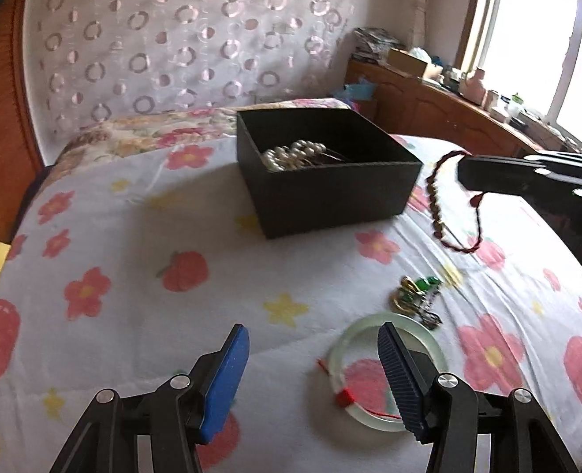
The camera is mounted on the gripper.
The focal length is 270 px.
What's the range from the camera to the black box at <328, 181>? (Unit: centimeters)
Somewhere near 17.5 centimeters.
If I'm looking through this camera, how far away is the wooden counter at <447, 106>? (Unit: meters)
The depth is 1.206 meters.
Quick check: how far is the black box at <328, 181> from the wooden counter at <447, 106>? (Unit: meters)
1.502 meters or so.
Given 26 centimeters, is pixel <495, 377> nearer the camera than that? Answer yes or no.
Yes.
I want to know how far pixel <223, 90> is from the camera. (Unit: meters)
Roughly 1.733 meters from the viewpoint.
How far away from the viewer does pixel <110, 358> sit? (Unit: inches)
Estimated at 4.7 inches.
